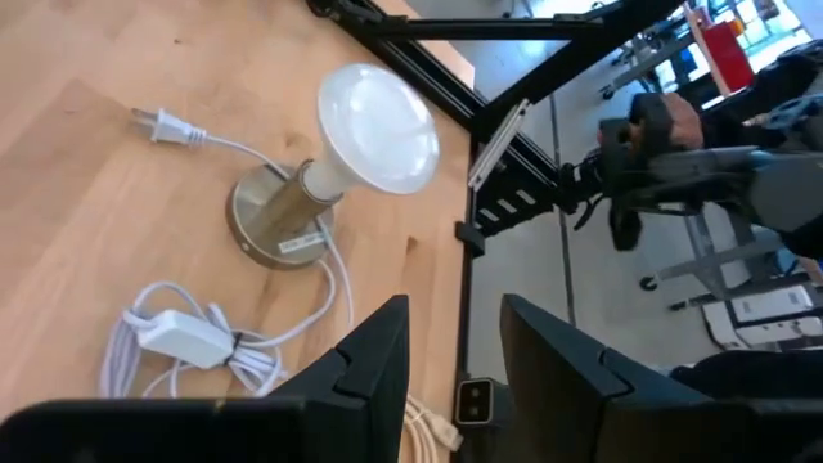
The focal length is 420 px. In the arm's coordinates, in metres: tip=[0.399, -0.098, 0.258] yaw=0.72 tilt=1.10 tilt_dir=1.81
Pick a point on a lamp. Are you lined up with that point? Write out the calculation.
Lamp: pixel (373, 122)
Where the gripper would land, going straight down: (168, 420)
Gap right in the picture ≈ 0.025 m
Gap up in the picture ≈ 0.155 m
Picture right, in the arm's axes = (cos(yaw), sin(yaw)) = (cos(0.72), sin(0.72)) = (0.752, 0.659)
Picture up, in the arm's axes = (-sin(yaw), cos(yaw)) = (-0.659, 0.752)
Move = gap right · picture right + gap up · picture up = 0.025 · (0.752, 0.659) + 0.155 · (-0.659, 0.752) = (-0.083, 0.133) m
Goal = tip + move = (0.399, -0.098) + (-0.083, 0.133) = (0.316, 0.035) m
Distance to move = √((-0.083)² + 0.133²) = 0.157 m
Lined up (within 0.02 m)? 0.157 ≥ 0.02, so no
